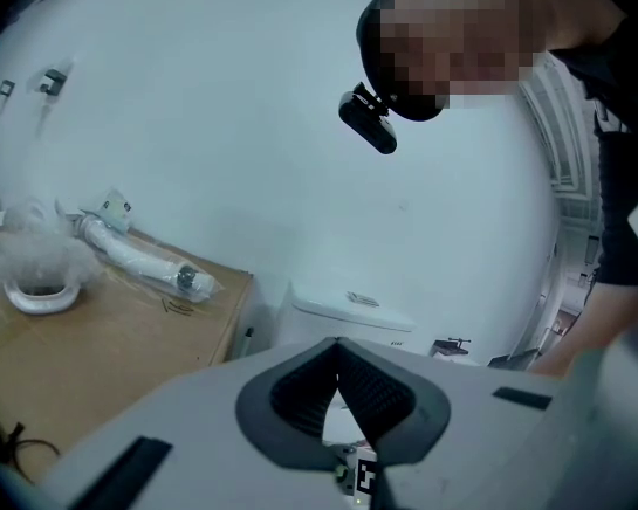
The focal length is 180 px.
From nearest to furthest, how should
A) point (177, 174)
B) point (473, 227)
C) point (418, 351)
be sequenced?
point (177, 174) < point (473, 227) < point (418, 351)

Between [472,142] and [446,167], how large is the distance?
0.284m

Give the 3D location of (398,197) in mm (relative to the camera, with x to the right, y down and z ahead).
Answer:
(276, -203, 560)

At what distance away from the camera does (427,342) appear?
754 millimetres

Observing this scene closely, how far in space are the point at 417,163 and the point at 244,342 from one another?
0.876 metres

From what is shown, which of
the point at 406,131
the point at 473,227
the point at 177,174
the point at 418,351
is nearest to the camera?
the point at 177,174

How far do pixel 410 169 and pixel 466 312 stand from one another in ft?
2.836

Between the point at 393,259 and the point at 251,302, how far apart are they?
1.663 feet

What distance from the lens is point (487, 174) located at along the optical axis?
0.641 metres

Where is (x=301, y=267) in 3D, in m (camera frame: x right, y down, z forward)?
(-0.054, 0.038, 0.536)

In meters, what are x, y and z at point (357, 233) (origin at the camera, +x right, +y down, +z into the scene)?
(0.124, -0.070, 0.554)

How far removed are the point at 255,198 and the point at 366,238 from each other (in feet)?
1.193

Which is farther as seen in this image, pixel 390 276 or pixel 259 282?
pixel 390 276

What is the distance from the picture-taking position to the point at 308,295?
364 millimetres

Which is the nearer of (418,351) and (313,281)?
(313,281)

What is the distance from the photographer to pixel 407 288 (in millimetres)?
646

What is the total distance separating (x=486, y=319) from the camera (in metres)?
0.888

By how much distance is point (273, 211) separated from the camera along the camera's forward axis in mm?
488

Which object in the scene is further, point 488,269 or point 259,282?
point 488,269

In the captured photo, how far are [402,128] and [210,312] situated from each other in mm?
781

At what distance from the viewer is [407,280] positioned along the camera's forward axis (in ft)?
2.091

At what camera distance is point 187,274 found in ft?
0.976

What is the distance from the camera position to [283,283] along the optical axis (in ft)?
1.754
